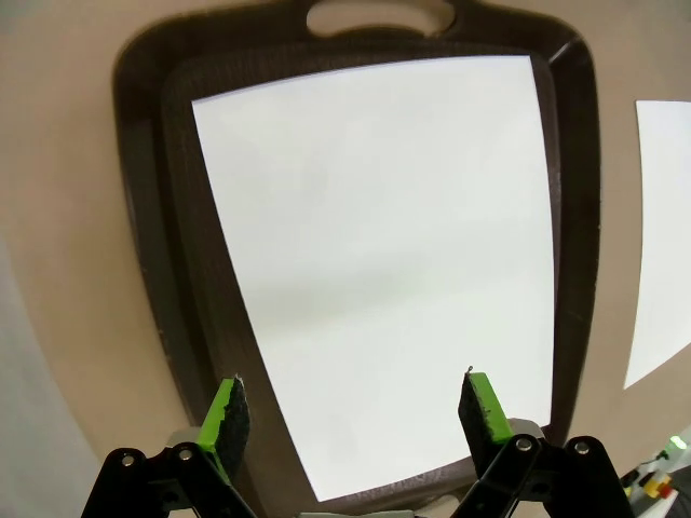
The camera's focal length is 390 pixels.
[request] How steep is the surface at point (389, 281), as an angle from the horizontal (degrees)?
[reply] 0
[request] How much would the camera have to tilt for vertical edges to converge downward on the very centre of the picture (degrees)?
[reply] 19
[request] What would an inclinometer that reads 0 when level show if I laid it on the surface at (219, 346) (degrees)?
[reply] 2
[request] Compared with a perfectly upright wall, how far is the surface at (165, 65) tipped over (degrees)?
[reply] 42
